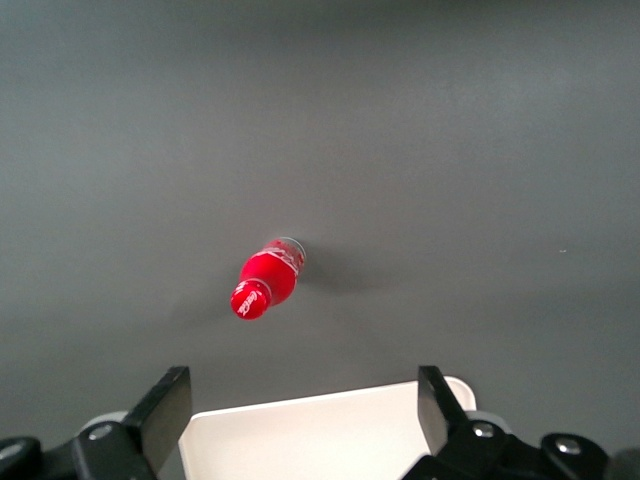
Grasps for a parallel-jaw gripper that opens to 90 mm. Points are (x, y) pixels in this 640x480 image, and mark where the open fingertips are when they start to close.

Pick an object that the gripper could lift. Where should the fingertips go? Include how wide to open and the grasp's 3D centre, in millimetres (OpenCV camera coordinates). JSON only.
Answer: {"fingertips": [[237, 265], [286, 303]], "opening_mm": 52, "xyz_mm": [-52, 37, 325]}

